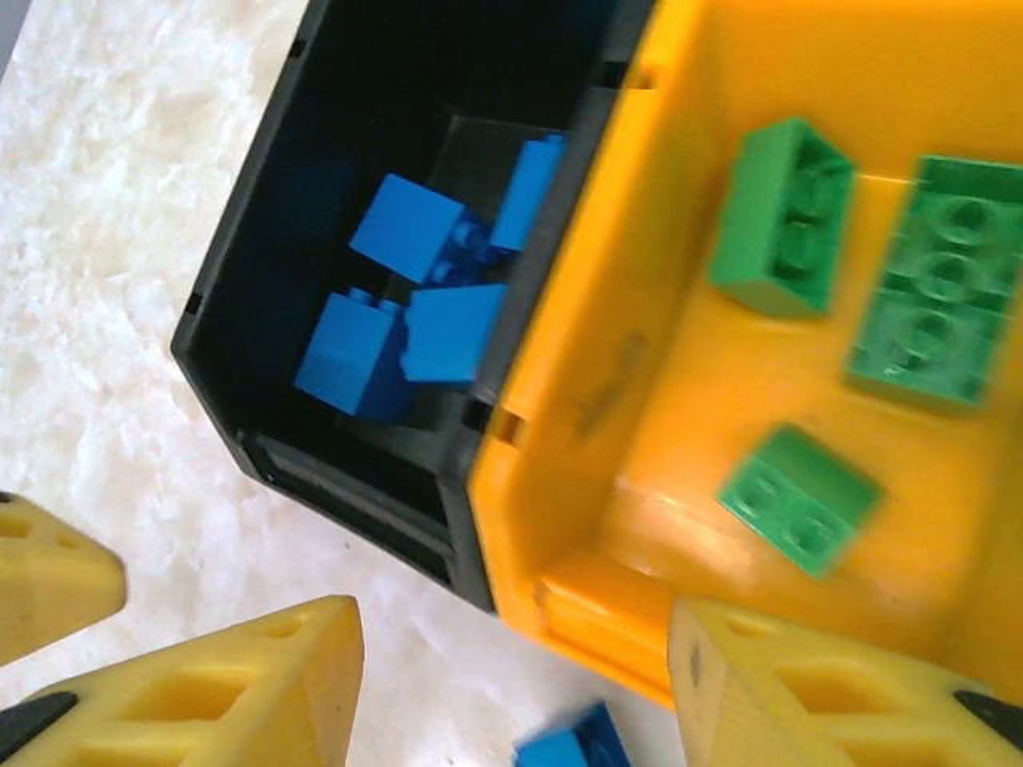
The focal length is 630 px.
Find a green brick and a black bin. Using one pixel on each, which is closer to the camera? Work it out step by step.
Green brick: pixel (776, 262), depth: about 17.7 cm
Black bin: pixel (427, 91), depth: about 25.1 cm
Compare the depths: 17.7 < 25.1
Answer: green brick
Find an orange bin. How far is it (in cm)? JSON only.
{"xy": [648, 382], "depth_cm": 20.1}
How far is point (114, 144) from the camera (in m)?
0.379
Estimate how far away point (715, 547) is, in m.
0.194
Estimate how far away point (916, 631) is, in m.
0.168
